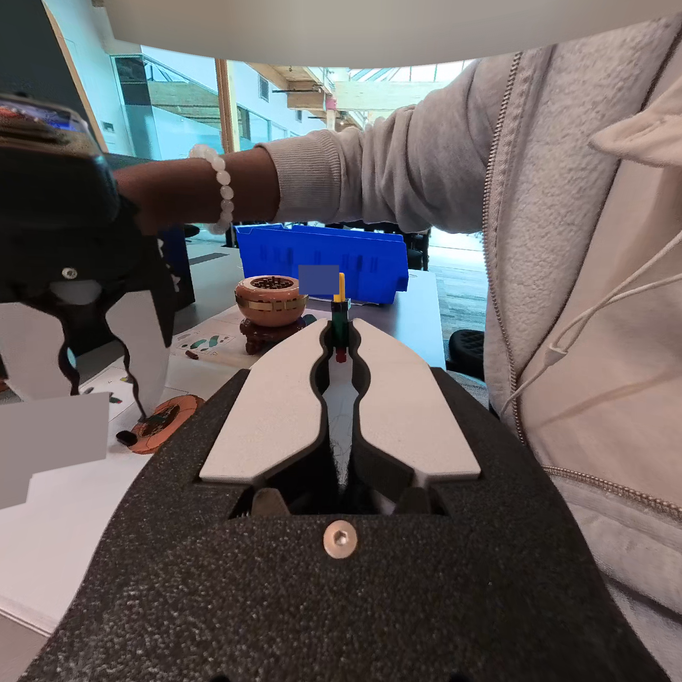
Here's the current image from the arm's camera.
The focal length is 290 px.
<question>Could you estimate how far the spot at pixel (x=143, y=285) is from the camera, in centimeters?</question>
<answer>approximately 18.0 cm</answer>
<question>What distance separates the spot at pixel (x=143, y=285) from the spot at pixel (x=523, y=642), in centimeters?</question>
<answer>approximately 21.9 cm</answer>
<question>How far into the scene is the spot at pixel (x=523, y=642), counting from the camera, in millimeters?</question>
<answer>approximately 39 mm</answer>
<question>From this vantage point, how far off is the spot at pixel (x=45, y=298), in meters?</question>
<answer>approximately 0.163 m</answer>
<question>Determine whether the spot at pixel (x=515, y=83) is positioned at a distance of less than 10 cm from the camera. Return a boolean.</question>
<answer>false</answer>
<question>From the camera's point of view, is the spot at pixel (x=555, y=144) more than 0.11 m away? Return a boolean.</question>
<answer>true</answer>
